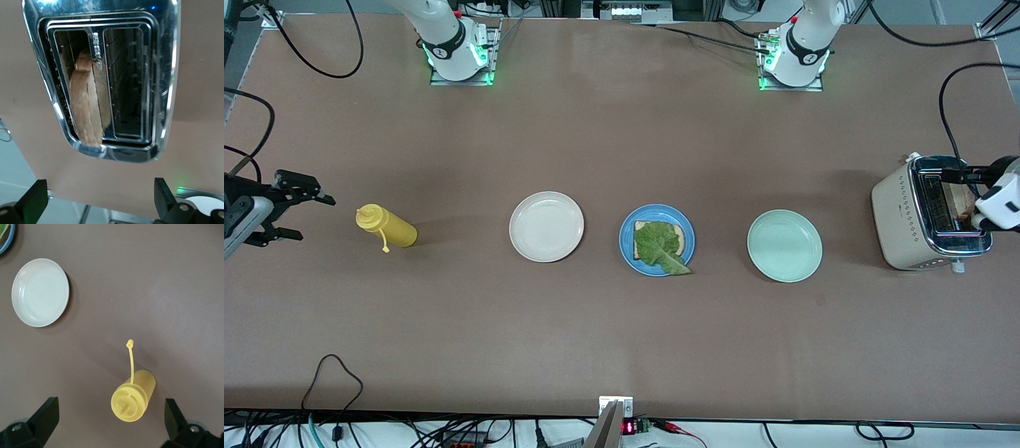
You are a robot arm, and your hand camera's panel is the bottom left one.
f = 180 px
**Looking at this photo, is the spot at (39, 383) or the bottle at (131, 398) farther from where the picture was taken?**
the spot at (39, 383)

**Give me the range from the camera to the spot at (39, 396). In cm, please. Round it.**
57cm

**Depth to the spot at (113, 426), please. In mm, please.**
491mm

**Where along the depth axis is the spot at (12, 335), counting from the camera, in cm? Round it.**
60cm

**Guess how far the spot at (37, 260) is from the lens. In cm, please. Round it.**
54cm

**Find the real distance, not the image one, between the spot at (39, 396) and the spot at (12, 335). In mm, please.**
212mm

